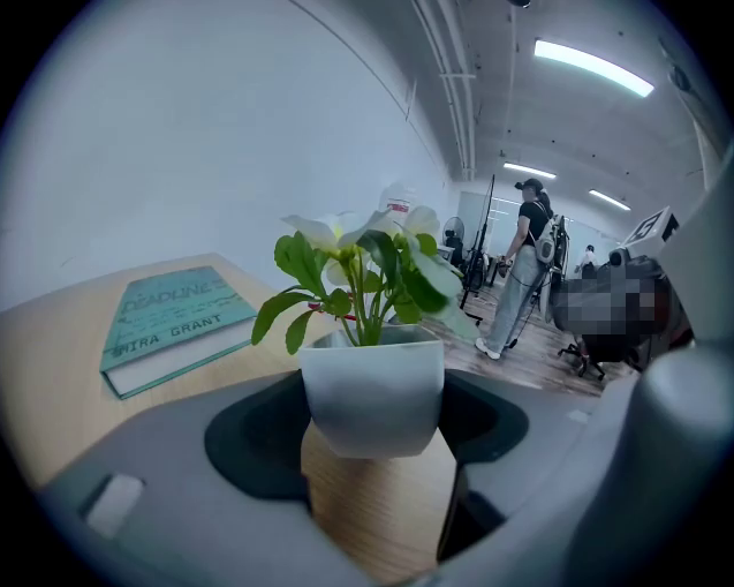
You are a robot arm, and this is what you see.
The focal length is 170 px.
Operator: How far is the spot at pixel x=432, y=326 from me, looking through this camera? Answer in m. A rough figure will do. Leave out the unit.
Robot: 1.8
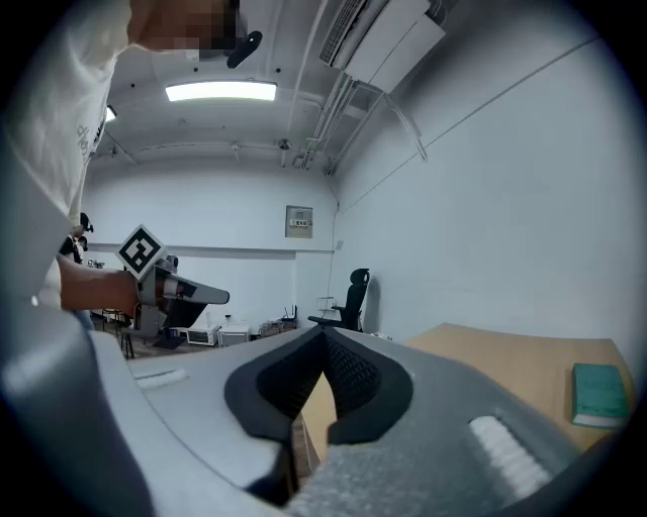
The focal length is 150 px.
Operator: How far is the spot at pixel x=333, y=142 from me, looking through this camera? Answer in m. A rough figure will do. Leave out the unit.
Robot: 2.0
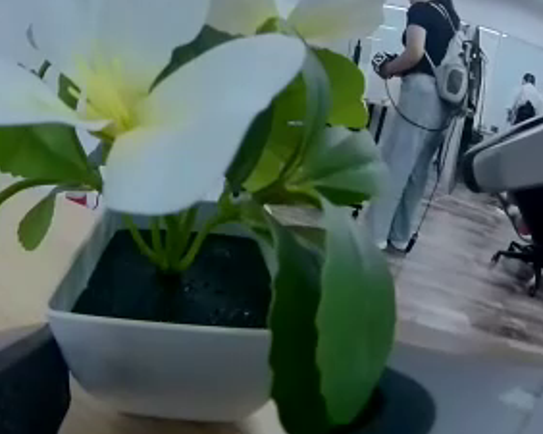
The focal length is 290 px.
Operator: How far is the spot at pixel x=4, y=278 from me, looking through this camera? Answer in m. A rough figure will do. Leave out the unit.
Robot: 0.1
